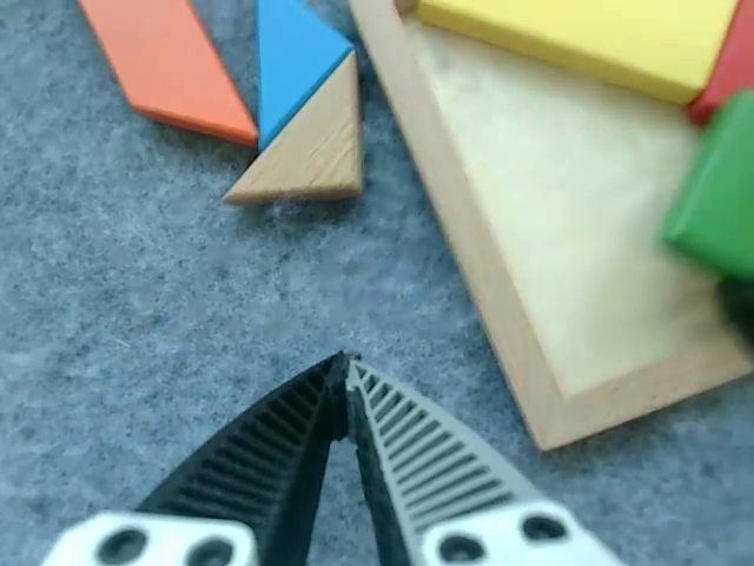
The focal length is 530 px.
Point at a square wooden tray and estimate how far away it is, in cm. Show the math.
Position in the image: (461, 230)
Edge pixels: (444, 231), (692, 127)
Size in pixels = sqrt((692 - 444)^2 + (231 - 127)^2) = 269 px
Real size: about 6.3 cm
Depth = focal length * real size / size in pixels = 530 * 6.3 / 269 = 12.4 cm
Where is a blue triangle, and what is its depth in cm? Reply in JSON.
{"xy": [295, 53], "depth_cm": 13.0}
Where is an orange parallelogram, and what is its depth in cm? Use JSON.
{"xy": [164, 59], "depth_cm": 13.3}
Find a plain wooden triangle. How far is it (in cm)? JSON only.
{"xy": [310, 155], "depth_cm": 12.7}
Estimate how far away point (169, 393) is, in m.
0.137
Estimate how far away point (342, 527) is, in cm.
13.0
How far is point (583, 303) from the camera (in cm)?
12.5
